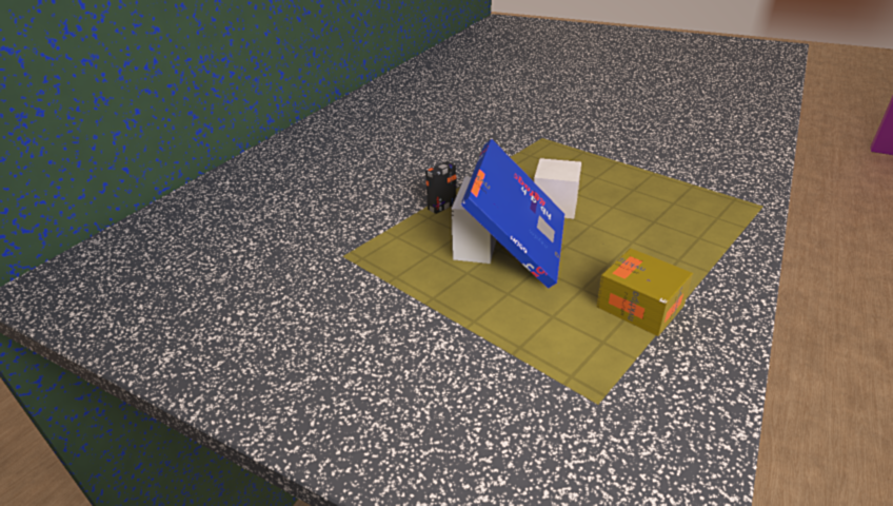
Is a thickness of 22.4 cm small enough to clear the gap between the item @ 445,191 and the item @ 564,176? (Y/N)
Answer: N
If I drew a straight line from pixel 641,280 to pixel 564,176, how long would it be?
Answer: 20.6 cm
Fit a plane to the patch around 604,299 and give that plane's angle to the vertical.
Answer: 0 deg
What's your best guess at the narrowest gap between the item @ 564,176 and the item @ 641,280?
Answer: 13.3 cm
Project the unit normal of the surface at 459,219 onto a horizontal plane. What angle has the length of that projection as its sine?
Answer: 90 deg
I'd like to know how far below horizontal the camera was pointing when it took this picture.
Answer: 36 deg
